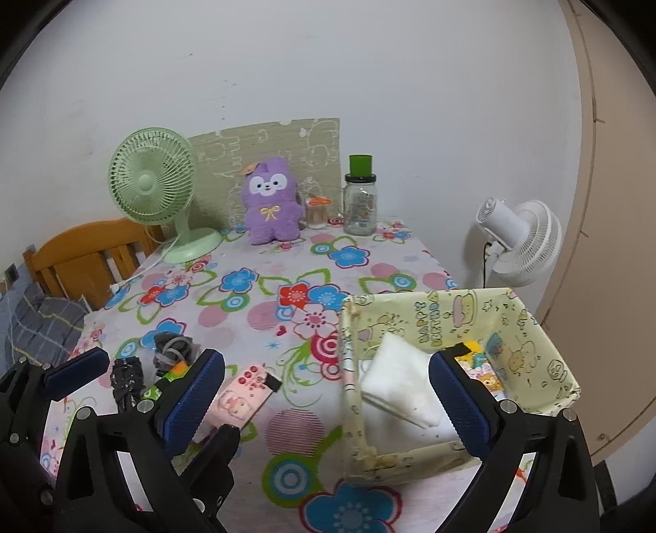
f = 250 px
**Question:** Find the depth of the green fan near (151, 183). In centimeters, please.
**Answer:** It's roughly 38.4 centimeters from the lens.

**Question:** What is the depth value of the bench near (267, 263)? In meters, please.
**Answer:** Approximately 0.500 meters.

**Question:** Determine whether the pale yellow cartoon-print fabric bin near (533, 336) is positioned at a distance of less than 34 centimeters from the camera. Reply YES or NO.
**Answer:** YES

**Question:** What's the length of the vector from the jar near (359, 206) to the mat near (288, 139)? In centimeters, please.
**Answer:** Best guess: 26.7 centimeters.

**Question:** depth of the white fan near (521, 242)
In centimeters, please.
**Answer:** Approximately 56.8 centimeters.

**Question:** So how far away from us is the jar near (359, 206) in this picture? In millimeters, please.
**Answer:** I'd estimate 552 millimeters.

